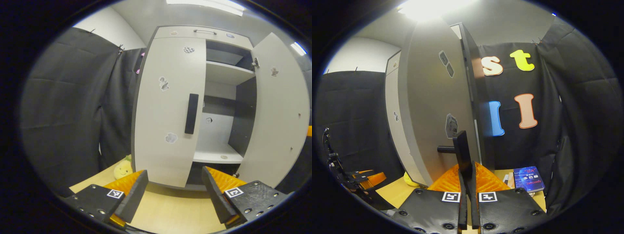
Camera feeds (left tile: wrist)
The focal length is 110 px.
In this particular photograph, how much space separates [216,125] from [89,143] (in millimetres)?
1120

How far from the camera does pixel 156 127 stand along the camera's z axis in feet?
1.301

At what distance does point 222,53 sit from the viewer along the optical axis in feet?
1.277

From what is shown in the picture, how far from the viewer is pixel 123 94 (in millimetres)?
1028

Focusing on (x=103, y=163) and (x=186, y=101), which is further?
(x=103, y=163)

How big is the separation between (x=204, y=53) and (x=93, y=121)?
1.069 m

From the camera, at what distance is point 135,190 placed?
0.281 feet

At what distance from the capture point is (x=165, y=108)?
1.250 ft

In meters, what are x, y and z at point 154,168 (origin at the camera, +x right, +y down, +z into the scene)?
(-0.015, 0.262, 0.414)

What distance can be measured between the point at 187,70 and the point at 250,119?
0.381 metres

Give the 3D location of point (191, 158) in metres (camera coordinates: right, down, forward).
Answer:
(0.133, 0.184, 0.360)

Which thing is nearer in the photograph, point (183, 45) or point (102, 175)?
point (183, 45)

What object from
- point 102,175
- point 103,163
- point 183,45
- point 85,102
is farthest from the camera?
point 103,163

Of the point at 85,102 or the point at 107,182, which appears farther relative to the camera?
the point at 85,102

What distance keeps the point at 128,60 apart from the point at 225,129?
4.113 ft

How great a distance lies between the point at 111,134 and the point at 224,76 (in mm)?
1154

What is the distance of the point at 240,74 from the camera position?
1.093 ft

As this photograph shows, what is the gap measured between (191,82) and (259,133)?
352 mm

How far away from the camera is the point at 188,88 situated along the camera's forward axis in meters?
0.350

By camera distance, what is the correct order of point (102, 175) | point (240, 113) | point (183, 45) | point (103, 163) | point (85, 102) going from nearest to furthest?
1. point (183, 45)
2. point (240, 113)
3. point (102, 175)
4. point (85, 102)
5. point (103, 163)

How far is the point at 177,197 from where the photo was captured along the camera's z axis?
16.62 inches

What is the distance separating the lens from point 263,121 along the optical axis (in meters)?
0.226

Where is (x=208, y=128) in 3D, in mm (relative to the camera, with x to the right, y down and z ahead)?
(336, 87, 604)
